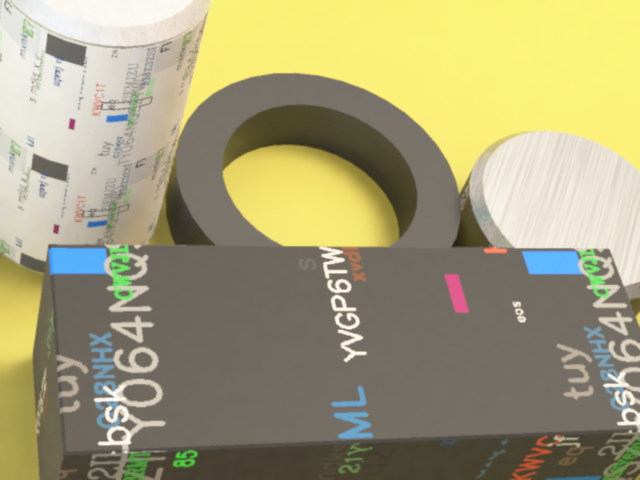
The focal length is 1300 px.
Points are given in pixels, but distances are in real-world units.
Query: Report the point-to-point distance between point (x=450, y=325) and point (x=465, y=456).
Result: Approximately 0.042 metres
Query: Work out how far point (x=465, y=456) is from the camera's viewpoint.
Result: Approximately 0.397 metres
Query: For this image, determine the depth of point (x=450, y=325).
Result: Approximately 0.412 metres
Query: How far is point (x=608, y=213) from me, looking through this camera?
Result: Approximately 0.502 metres
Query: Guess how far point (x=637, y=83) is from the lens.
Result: Approximately 0.612 metres
